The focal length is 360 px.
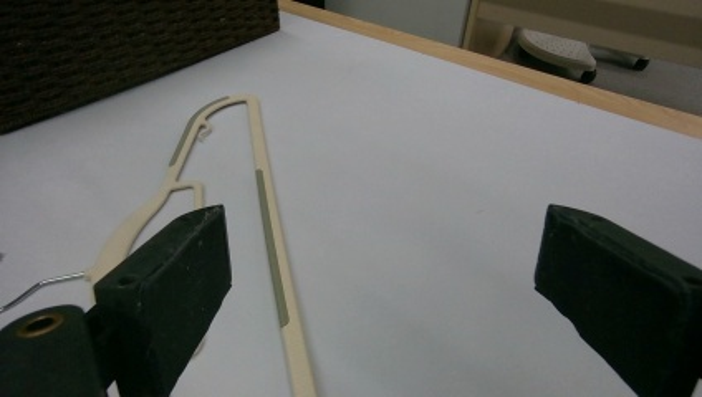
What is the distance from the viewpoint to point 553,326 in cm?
21.3

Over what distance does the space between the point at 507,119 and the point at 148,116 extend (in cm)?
37.8

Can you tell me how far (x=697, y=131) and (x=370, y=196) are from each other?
0.377m

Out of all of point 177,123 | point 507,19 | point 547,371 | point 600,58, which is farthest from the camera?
point 600,58

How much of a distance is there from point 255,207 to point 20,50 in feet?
0.919

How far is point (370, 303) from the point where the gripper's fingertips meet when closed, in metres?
0.128

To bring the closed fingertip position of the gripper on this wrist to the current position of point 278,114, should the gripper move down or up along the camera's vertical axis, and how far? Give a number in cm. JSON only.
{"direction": "up", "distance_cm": 9.5}

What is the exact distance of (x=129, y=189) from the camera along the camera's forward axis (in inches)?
11.82

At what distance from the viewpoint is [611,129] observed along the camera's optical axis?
1.169 ft

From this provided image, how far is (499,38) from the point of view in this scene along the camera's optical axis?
175.0 centimetres

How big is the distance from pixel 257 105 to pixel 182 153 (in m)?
0.101

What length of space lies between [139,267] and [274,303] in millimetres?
170

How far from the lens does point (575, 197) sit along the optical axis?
29.0 cm

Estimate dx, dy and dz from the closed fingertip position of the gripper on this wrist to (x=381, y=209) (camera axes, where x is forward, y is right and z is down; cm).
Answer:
(17.1, 1.6, 0.2)

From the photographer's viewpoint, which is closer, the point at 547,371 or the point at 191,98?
the point at 547,371

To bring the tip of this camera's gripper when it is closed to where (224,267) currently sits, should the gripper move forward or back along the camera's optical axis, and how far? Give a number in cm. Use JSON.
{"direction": "back", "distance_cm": 2.1}

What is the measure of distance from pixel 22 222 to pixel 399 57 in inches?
16.97

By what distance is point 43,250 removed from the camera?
0.836 feet

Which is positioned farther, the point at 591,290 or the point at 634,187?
the point at 634,187

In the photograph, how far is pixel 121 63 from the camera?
0.398m

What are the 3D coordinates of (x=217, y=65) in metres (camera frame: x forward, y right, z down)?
(0.464, -0.172, -0.172)

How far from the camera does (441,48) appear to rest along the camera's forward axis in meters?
0.545

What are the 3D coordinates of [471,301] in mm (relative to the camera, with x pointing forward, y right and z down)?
(226, 76, 65)

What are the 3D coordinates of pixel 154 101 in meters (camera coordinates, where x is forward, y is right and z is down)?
(0.402, -0.220, -0.109)

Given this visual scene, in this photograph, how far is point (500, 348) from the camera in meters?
0.204

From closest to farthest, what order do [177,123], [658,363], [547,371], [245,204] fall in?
[658,363] → [547,371] → [245,204] → [177,123]
